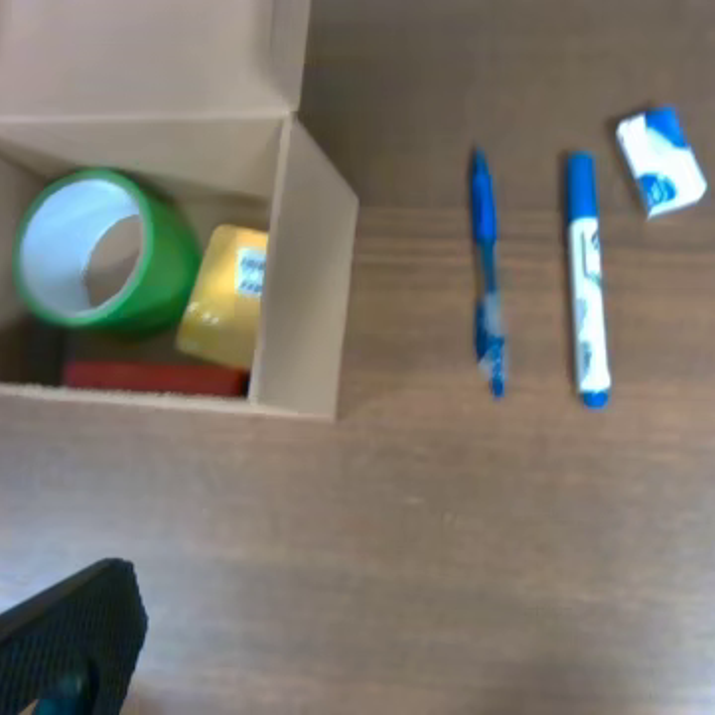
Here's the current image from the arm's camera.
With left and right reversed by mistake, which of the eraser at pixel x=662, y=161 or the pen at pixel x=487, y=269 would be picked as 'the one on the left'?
the eraser

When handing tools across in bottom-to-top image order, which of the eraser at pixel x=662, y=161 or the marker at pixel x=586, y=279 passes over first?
the marker

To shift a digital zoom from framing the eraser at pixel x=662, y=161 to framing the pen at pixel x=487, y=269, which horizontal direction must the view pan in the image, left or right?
left

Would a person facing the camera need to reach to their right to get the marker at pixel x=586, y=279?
no

